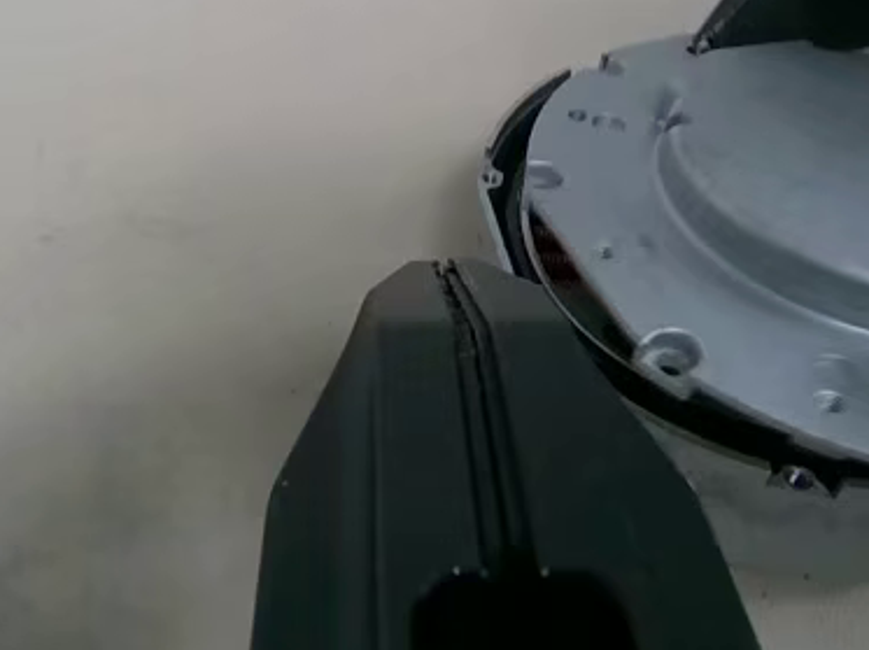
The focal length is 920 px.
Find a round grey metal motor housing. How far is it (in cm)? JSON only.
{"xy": [797, 231], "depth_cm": 11.9}
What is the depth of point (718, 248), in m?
0.122
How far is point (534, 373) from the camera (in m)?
0.069
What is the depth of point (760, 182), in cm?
12.6
